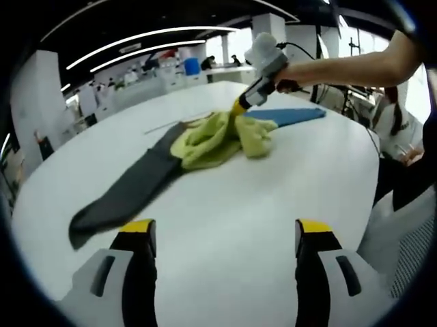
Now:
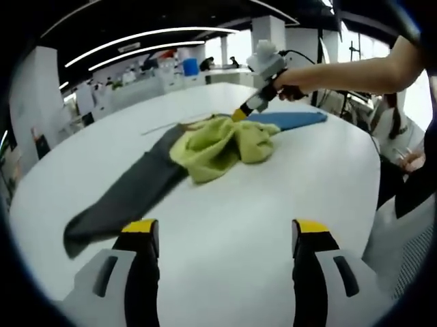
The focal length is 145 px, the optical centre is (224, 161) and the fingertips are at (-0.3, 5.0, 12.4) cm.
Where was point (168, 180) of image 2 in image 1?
[169, 173]
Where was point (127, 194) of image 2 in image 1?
[130, 188]
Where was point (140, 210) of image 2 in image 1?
[143, 203]
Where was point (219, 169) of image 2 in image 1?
[219, 164]
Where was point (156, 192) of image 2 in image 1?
[158, 185]
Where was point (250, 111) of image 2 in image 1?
[249, 106]
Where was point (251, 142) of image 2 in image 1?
[250, 138]
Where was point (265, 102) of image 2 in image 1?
[264, 97]
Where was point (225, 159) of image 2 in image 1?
[225, 154]
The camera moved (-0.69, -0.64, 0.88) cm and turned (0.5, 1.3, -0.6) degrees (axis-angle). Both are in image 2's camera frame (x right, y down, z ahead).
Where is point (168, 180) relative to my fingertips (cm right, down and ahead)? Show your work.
Same point in image 1: (169, 173)
Lens distortion: small
Without the rotation = (169, 173) rotated by (-0.5, -1.3, 0.6) degrees = (165, 174)
Shift in y = 174 − 180 = -6 px, too small to triangulate
Estimated depth ≈ 23.6 cm
Right of the camera ≈ -9.7 cm
Down from the camera ≈ 3.3 cm
Offset = (right, down, depth) − fingertips = (-9.7, 3.3, 23.6) − (-0.3, 5.0, 12.4) = (-9.4, -1.7, 11.2) cm
Would closing now pinch that exact spot? no
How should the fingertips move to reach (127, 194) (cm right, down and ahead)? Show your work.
Same point in image 1: (130, 188)
Lens distortion: too large to triangulate
Estimated depth ≈ 21.4 cm
Right of the camera ≈ -17.5 cm
Down from the camera ≈ 6.0 cm
Offset = (right, down, depth) − fingertips = (-17.5, 6.0, 21.4) − (-0.3, 5.0, 12.4) = (-17.2, 1.0, 9.0) cm
Would closing now pinch that exact spot? no
